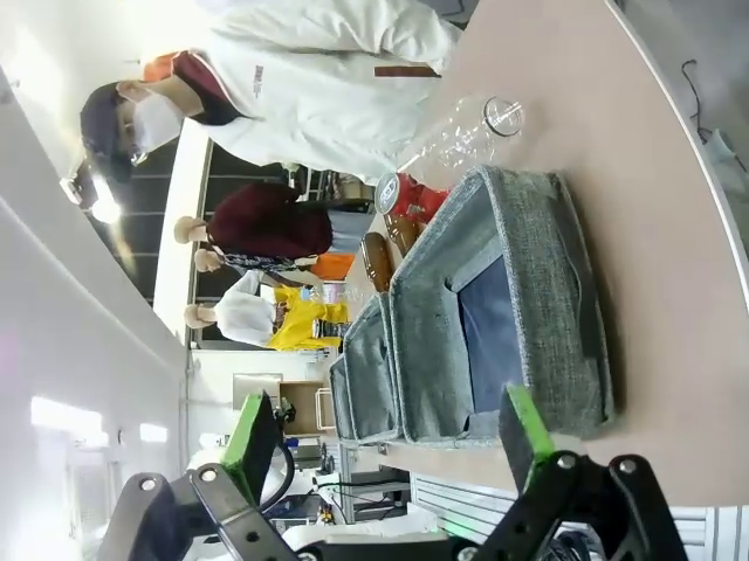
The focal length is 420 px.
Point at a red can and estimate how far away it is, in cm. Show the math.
Pixel: (402, 195)
Opposite edges: (400, 215), (416, 181)
Apparent size = √((416 − 400)² + (215 − 181)²) = 38 px
Real size ≈ 4.4 cm
Depth = focal length × real size ÷ apparent size = 420 × 4.4 ÷ 38 = 48.6 cm
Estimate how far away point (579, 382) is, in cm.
27.1
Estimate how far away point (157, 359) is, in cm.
457.1
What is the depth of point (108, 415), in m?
2.951
